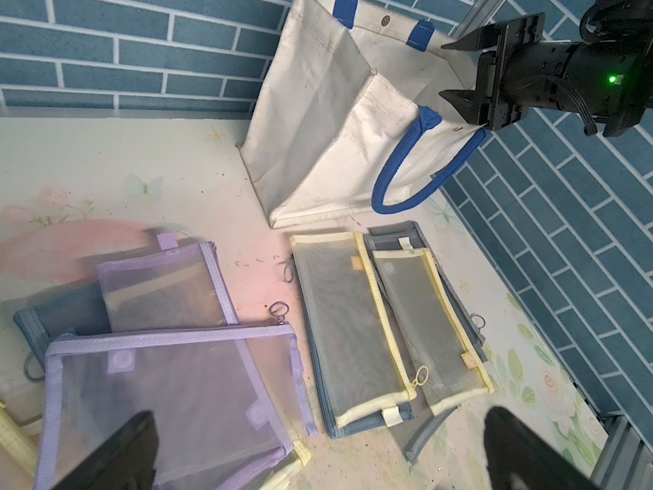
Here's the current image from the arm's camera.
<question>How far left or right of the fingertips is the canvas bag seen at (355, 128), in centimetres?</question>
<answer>4 centimetres right</answer>
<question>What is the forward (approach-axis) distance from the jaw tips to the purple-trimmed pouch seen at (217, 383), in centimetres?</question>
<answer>17 centimetres</answer>
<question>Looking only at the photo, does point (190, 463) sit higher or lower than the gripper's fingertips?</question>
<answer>lower</answer>
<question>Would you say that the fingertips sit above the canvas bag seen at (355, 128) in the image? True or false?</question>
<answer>false</answer>
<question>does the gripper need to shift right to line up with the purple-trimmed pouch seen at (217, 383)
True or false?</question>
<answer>false</answer>
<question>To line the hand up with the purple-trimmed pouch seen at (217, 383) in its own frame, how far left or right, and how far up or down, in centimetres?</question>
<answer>10 centimetres left, 19 centimetres down</answer>
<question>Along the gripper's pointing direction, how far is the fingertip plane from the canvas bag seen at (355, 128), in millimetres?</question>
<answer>319 millimetres</answer>
